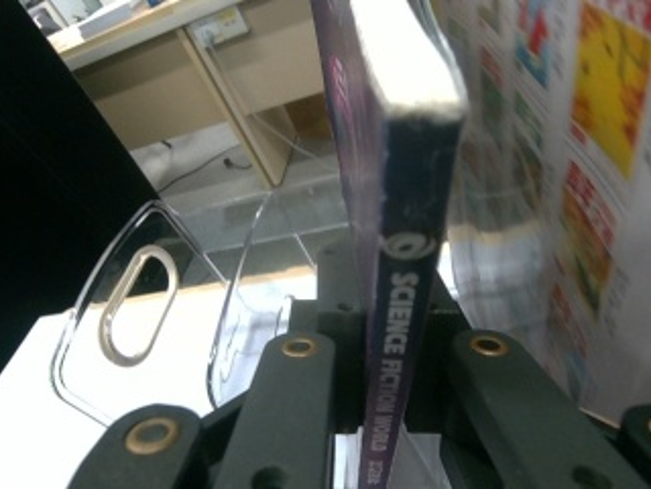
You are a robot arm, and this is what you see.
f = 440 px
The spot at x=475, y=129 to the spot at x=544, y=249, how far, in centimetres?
approx 5.9 centimetres
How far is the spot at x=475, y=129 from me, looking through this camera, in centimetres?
Close to 15.3 centimetres.
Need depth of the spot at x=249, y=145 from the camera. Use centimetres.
I'd say 165.1 centimetres.
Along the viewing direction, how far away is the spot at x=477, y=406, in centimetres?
Maybe 6.2 centimetres.
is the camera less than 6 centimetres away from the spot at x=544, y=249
No
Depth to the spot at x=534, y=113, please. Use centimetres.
Close to 9.7 centimetres.
